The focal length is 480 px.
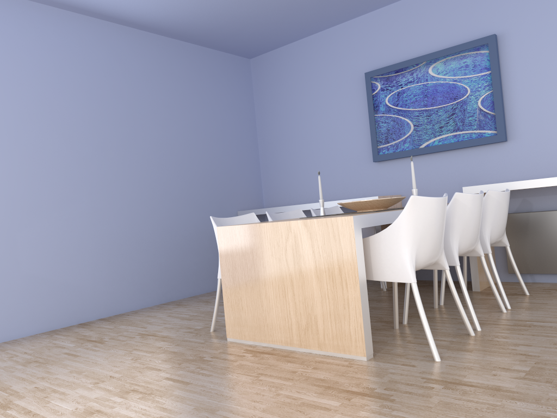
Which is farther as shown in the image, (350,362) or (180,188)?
(180,188)

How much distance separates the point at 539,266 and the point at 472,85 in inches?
63.8

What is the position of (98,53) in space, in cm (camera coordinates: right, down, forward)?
(-164, -142, 439)

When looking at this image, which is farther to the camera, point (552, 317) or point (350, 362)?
point (552, 317)

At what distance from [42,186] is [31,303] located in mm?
929

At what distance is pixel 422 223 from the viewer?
240 cm

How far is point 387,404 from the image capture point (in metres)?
1.84

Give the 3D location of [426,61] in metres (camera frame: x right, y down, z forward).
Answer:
(1.36, -1.35, 4.43)

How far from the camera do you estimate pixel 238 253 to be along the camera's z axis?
292cm

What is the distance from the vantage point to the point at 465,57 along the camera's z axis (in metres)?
4.21

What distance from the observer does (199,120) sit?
5.24m

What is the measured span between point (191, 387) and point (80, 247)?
7.66ft

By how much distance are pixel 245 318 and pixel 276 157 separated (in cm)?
312

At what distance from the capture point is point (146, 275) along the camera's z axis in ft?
15.1

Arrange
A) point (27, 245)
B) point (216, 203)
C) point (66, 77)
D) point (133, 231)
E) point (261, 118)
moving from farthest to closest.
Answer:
point (261, 118) > point (216, 203) > point (133, 231) > point (66, 77) > point (27, 245)

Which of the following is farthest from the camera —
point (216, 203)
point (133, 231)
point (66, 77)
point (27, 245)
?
point (216, 203)

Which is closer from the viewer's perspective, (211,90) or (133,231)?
(133,231)

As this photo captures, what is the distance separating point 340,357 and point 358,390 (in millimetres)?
472

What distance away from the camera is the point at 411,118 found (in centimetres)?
456

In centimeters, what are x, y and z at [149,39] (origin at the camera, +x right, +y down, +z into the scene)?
(-129, -170, 483)

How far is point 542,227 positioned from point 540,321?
133 cm

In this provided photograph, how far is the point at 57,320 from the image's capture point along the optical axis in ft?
12.9

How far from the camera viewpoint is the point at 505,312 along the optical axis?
309cm
